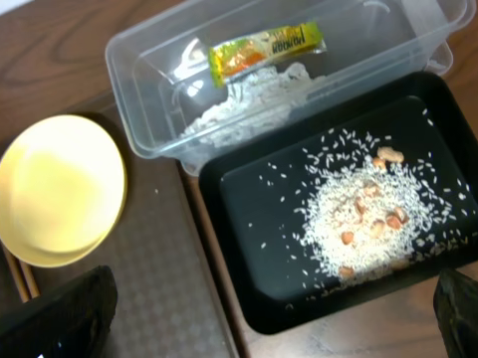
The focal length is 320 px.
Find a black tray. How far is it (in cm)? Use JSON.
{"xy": [252, 219], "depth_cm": 36.6}
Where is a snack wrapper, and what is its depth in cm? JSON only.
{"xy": [257, 50], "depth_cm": 36.6}
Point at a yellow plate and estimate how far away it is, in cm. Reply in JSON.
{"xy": [58, 194], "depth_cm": 41.1}
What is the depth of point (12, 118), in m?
0.444
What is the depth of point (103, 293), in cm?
9.3
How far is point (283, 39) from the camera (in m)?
0.368
